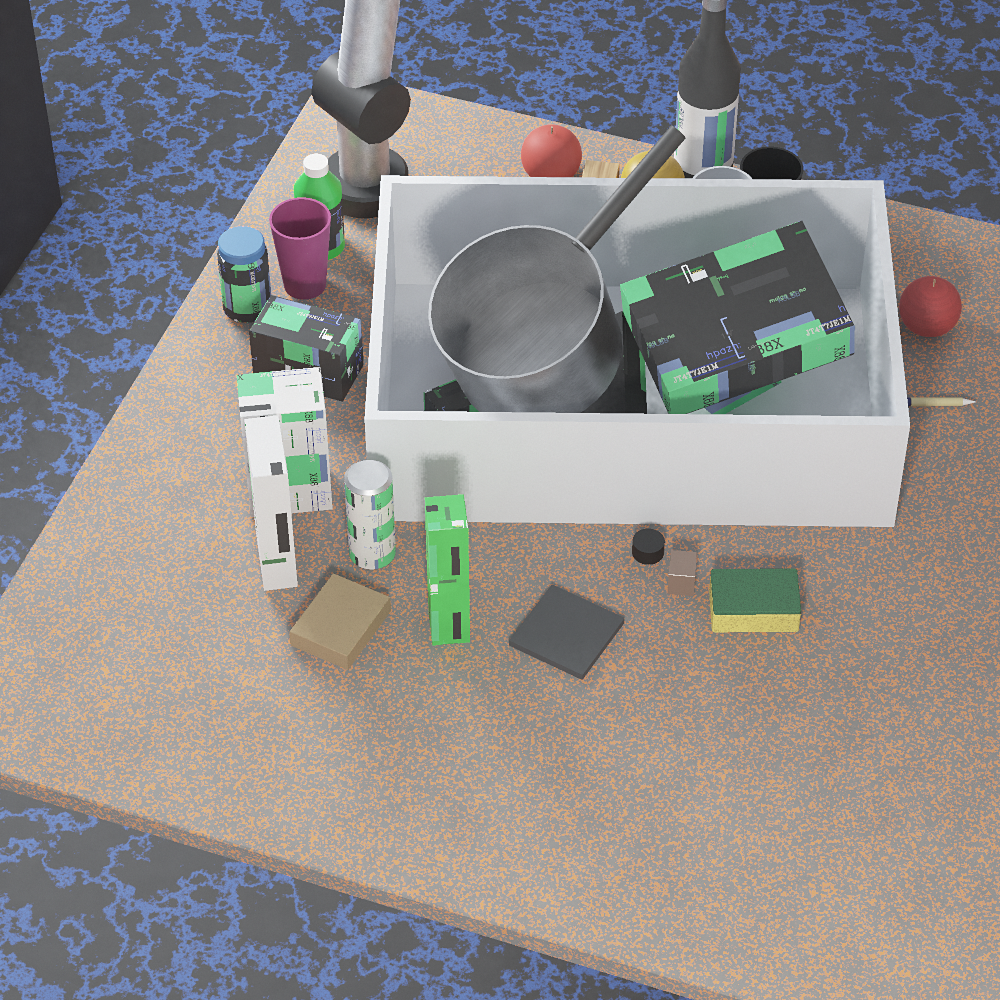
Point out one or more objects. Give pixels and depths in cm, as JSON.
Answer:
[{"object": "box", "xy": [447, 569], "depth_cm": 298.4}, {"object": "bottle", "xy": [708, 95], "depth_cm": 343.0}]

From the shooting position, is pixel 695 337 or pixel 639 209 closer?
pixel 695 337

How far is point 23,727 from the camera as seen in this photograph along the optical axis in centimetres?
300.5

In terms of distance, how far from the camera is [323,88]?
135.29 inches

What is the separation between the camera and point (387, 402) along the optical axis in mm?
3292

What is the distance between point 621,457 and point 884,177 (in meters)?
1.95

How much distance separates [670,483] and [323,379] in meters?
0.45

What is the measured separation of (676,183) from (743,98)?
1.78 metres

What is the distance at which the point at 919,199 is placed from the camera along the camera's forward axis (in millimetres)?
4875

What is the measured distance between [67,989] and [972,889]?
1.46 meters

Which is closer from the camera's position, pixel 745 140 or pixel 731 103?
pixel 731 103

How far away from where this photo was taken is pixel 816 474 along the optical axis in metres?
3.13

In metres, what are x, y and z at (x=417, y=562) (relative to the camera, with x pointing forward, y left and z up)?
(3.159, 0.093, -0.071)

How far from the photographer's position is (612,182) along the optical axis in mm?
3329

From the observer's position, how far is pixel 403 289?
344.8cm

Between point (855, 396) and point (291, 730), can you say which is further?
point (855, 396)

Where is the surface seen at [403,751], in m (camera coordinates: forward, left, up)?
(2.983, 0.103, -0.269)

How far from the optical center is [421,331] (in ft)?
11.15
